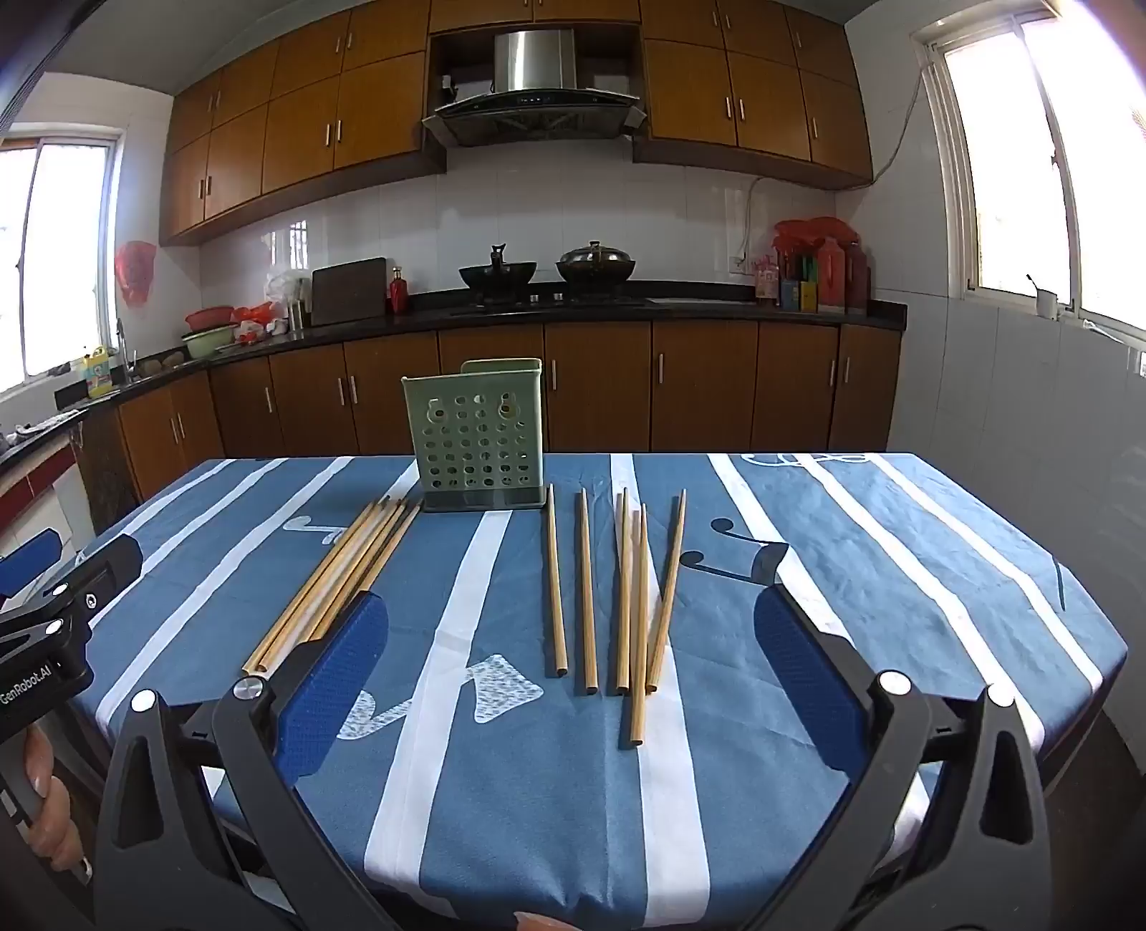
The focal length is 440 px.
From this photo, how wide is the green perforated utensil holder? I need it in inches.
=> 4.9 in.
